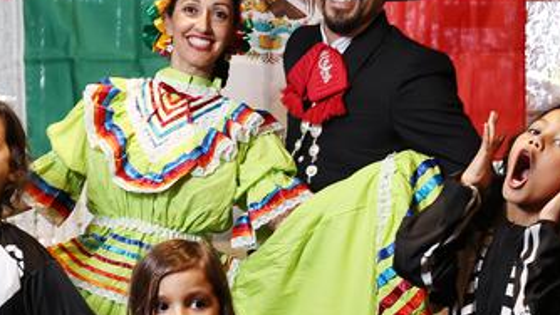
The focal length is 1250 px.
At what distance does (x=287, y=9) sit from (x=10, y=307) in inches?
66.2

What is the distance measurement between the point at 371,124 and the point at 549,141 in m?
0.44

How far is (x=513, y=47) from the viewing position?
364 centimetres

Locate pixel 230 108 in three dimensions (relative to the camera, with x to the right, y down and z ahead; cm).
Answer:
(-11, -11, 269)

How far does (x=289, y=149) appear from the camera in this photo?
2.84m

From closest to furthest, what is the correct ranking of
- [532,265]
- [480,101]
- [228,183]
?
[532,265] → [228,183] → [480,101]

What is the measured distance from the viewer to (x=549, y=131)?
7.56 ft

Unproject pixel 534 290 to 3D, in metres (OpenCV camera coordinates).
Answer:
(0.44, 0.23, 2.20)

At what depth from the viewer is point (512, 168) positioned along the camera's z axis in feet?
7.50

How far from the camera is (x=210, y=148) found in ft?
8.64

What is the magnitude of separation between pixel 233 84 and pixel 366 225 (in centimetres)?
140

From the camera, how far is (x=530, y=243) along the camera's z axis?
2.23m

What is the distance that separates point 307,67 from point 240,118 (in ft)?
0.62

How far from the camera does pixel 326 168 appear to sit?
2670mm

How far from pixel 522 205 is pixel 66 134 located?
39.7 inches

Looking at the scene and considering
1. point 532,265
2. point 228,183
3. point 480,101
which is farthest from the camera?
point 480,101

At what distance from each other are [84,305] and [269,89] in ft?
5.19

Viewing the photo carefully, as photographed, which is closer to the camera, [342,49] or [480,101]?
[342,49]

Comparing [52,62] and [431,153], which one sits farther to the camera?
[52,62]

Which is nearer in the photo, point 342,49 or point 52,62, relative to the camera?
point 342,49

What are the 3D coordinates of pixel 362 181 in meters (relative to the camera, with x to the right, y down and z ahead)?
(0.17, 0.05, 2.50)

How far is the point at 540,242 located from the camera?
7.20 ft

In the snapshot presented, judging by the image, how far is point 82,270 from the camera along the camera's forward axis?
2603 mm
